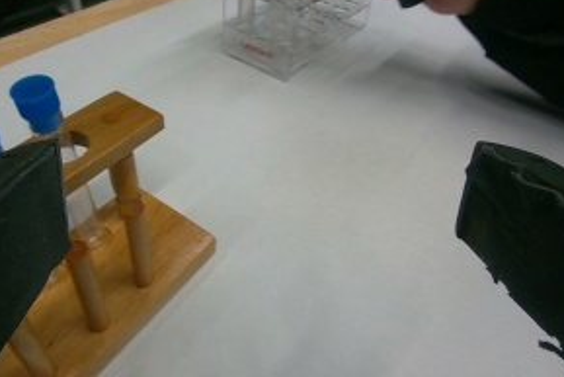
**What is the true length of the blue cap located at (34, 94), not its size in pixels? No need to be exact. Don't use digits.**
Two centimetres.

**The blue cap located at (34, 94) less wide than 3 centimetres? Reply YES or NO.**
YES.

